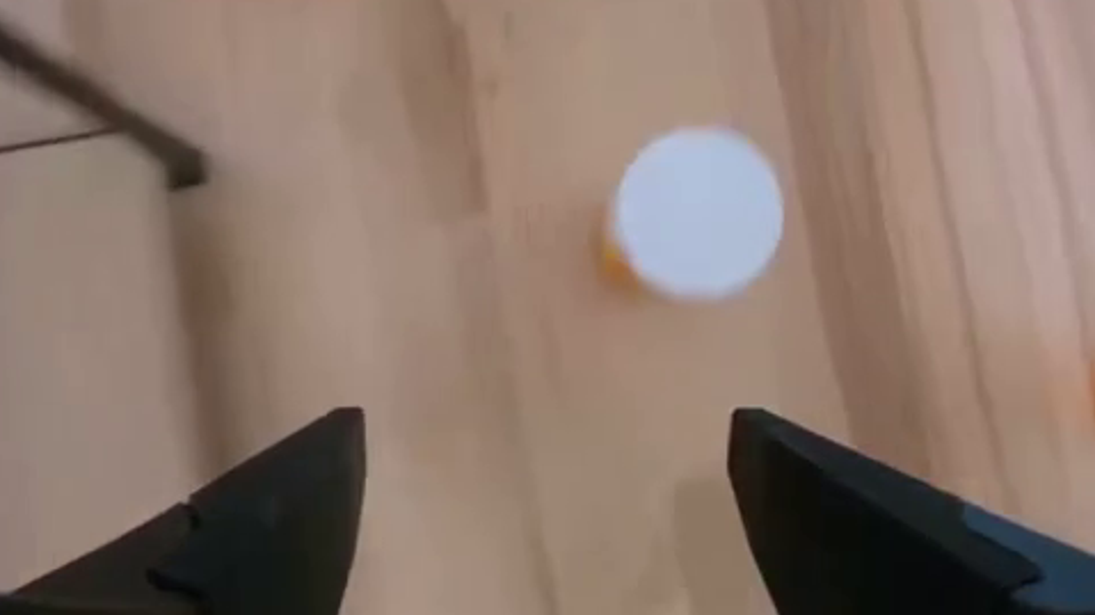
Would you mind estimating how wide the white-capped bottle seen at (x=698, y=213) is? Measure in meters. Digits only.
0.045
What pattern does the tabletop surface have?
Wood grain
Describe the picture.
Seen from above, an orange container with a round white top stands on a light wooden surface, with two dark gripper fingers at the bottom and a thin dark rod at the upper left.
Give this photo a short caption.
Gripper above a white-topped container
